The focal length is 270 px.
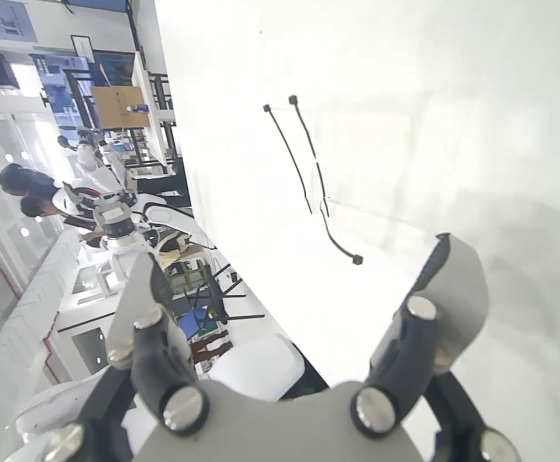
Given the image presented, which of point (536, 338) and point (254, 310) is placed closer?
point (536, 338)

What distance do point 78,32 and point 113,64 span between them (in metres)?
0.596

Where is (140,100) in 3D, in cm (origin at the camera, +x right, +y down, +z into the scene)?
(-85.6, -81.0, 159.9)

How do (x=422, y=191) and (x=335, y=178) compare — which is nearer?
(x=422, y=191)

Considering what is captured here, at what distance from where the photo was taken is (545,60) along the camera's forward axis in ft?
0.288

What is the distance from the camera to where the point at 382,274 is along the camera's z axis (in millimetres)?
178

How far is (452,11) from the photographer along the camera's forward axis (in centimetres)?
11.0

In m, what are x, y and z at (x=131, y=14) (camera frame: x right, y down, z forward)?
(-2.278, -3.337, 4.001)

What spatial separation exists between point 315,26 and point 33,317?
6.251 m

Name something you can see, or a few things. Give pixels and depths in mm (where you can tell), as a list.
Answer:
- white worktop (427, 71): 124 mm
- dark ties (291, 154)

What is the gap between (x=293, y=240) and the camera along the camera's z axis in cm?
28.6

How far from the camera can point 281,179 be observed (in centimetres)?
28.0

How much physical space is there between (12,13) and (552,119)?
5.655 metres

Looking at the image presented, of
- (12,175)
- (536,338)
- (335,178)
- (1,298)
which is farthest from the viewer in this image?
(1,298)

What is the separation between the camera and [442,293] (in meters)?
0.073

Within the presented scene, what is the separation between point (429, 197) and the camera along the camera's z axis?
0.136 metres

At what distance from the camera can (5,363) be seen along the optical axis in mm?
3737
